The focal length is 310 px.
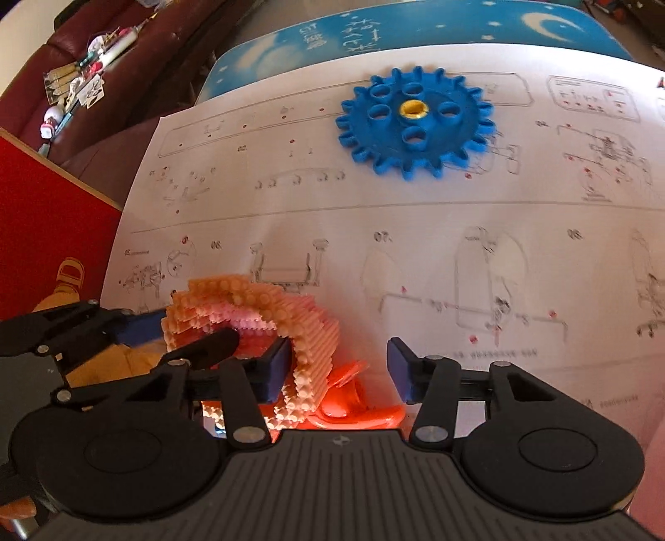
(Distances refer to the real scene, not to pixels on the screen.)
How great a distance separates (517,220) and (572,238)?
42mm

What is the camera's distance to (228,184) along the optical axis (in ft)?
0.838

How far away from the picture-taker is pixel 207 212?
252 mm

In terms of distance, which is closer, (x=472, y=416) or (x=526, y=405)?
(x=526, y=405)

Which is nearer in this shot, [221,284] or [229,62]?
[221,284]

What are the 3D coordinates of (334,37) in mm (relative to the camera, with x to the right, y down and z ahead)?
(-9, -285, 304)

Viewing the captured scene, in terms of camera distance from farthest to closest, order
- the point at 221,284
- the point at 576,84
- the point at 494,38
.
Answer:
the point at 494,38, the point at 576,84, the point at 221,284

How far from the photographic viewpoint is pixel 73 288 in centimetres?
22.5

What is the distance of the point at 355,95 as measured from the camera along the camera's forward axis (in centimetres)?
24.2

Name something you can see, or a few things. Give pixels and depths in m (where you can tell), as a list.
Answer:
- gold emblem (68, 286)
- yellow hub (414, 109): 0.217 m

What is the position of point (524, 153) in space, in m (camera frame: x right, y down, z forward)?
(0.134, -0.086, 0.190)

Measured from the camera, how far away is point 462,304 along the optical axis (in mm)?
172

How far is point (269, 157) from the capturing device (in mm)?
252

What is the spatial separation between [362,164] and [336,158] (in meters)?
0.022

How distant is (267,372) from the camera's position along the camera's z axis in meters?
0.095

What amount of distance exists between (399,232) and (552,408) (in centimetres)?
15.3

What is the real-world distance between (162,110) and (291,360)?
1.303 metres

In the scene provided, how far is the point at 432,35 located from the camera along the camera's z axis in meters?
0.264
